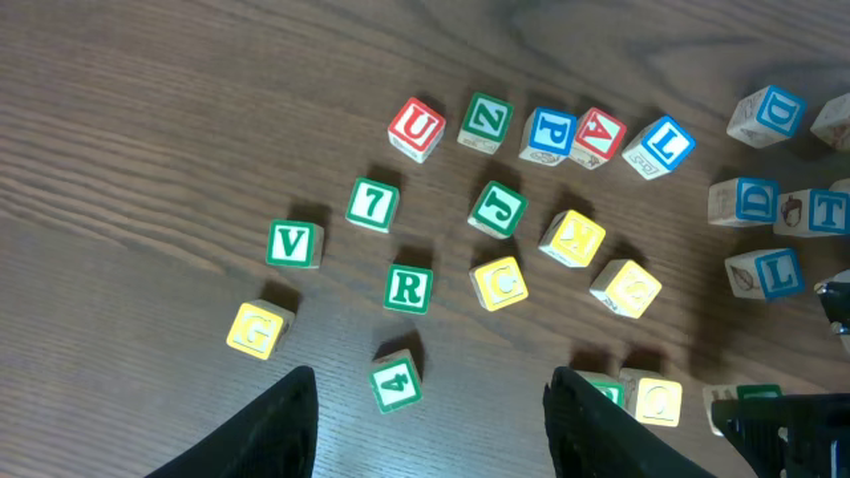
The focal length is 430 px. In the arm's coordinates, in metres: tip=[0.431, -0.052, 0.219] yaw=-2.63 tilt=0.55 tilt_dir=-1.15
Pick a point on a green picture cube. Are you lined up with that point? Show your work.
Green picture cube: pixel (405, 294)
Going straight down, the gripper lands at: (409, 314)
Error right in the picture ≈ -0.002 m
Error up in the picture ≈ 0.016 m
Picture right, in the arm's axes = (cos(yaw), sin(yaw)) = (cos(-2.63), sin(-2.63)) = (-0.872, -0.490)
Picture up, in the arm's axes = (-sin(yaw), cos(yaw)) = (0.490, -0.872)
Move = error right × picture right + error up × picture up = -0.002 × (-0.872, -0.490) + 0.016 × (0.490, -0.872) = (0.010, -0.013) m
Goal = tip + move = (0.431, -0.052) + (0.010, -0.013) = (0.441, -0.065) m
Distance to move = √(0.010² + (-0.013)²) = 0.016 m
Lined up (within 0.02 m)? 0.016 < 0.02, so yes
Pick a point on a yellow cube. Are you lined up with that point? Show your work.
Yellow cube: pixel (497, 276)
Going straight down, the gripper lands at: (409, 314)
Error right in the picture ≈ 0.059 m
Error up in the picture ≈ 0.028 m
Picture right, in the arm's axes = (cos(yaw), sin(yaw)) = (cos(-2.63), sin(-2.63)) = (-0.872, -0.490)
Picture up, in the arm's axes = (-sin(yaw), cos(yaw)) = (0.490, -0.872)
Move = error right × picture right + error up × picture up = 0.059 × (-0.872, -0.490) + 0.028 × (0.490, -0.872) = (-0.038, -0.053) m
Goal = tip + move = (0.431, -0.052) + (-0.038, -0.053) = (0.393, -0.105) m
Distance to move = √((-0.038)² + (-0.053)²) = 0.065 m
Lined up (within 0.02 m)? 0.065 ≥ 0.02, so no
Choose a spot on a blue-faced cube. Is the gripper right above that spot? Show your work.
Blue-faced cube: pixel (656, 152)
Going straight down, the gripper lands at: (409, 314)
Error right in the picture ≈ 0.172 m
Error up in the picture ≈ 0.116 m
Picture right, in the arm's axes = (cos(yaw), sin(yaw)) = (cos(-2.63), sin(-2.63)) = (-0.872, -0.490)
Picture up, in the arm's axes = (-sin(yaw), cos(yaw)) = (0.490, -0.872)
Move = error right × picture right + error up × picture up = 0.172 × (-0.872, -0.490) + 0.116 × (0.490, -0.872) = (-0.093, -0.185) m
Goal = tip + move = (0.431, -0.052) + (-0.093, -0.185) = (0.338, -0.237) m
Distance to move = √((-0.093)² + (-0.185)²) = 0.207 m
Lined up (within 0.02 m)? 0.207 ≥ 0.02, so no
